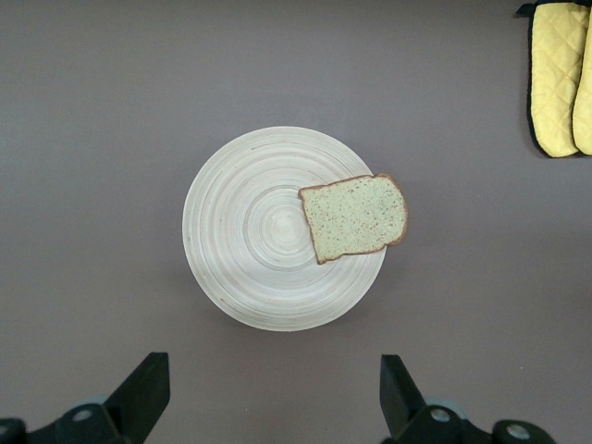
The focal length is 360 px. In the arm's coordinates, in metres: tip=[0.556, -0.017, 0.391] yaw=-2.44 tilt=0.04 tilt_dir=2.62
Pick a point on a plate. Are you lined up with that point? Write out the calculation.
Plate: at (250, 252)
Spot straight below the gripper: (289, 235)
Gap right in the image: about -0.060 m
Gap up in the image: about -0.024 m
Image right, in the arm's axes = (cos(yaw), sin(yaw)) = (cos(-2.44), sin(-2.44)) = (-0.764, -0.645)
Image up, in the arm's axes = (-sin(yaw), cos(yaw)) = (0.645, -0.764)
Move = gap right * image right + gap up * image up = -0.060 * (-0.764, -0.645) + (-0.024) * (0.645, -0.764) = (0.030, 0.057) m
Goal = tip + move = (0.556, -0.017) + (0.030, 0.057) = (0.586, 0.040) m
Length of the move = sqrt(0.030^2 + 0.057^2) = 0.064 m
Lined up (within 0.02 m)? 0.064 >= 0.02, so no
